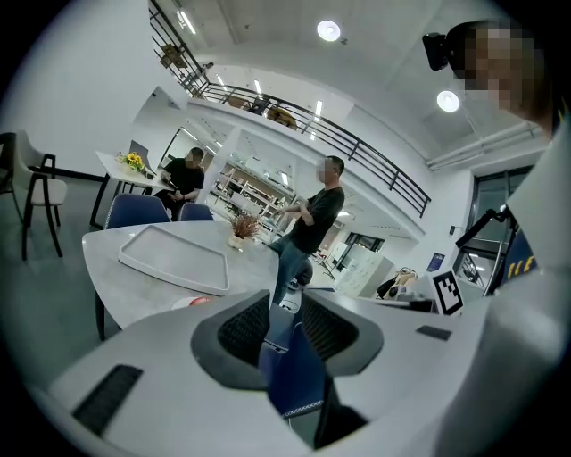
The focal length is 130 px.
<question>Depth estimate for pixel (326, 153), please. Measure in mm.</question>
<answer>about 2458 millimetres</answer>
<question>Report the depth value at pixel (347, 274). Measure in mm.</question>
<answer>about 4129 millimetres</answer>
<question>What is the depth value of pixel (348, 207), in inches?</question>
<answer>about 158.9 inches</answer>
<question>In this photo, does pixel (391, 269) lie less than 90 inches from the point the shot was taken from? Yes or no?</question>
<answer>no</answer>
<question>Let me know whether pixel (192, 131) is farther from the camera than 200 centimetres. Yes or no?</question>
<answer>yes</answer>
